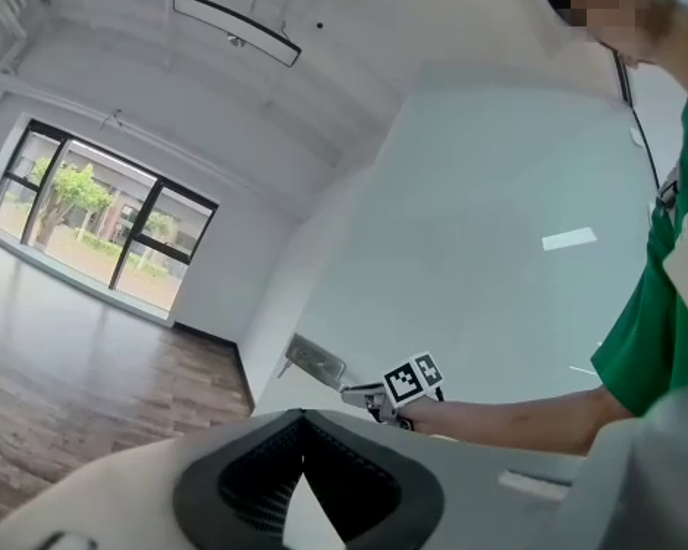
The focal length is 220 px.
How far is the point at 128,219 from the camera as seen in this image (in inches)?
92.32

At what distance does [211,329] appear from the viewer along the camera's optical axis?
277.9 centimetres

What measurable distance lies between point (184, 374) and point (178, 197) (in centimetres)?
258.8

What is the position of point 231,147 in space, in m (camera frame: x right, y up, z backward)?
(-1.503, 1.854, -2.687)

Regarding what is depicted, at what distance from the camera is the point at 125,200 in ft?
7.54

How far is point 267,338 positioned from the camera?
2270 mm

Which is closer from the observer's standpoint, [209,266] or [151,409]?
[151,409]

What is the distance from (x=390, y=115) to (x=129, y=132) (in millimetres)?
3381

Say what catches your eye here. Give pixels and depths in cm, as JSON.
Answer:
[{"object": "handle", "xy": [317, 361], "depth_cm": 56.4}]

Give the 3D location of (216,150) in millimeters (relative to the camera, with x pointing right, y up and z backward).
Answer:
(-1672, 1787, -2578)

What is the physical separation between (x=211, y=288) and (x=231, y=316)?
0.50m

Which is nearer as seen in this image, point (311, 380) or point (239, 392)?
point (311, 380)

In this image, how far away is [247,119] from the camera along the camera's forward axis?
2769 millimetres

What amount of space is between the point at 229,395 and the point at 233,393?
0.269 feet

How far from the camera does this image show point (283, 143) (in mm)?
3087

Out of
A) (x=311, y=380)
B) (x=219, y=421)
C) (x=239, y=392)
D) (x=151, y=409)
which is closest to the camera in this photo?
(x=311, y=380)

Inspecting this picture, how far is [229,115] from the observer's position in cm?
262.8

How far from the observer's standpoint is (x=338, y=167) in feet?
10.86
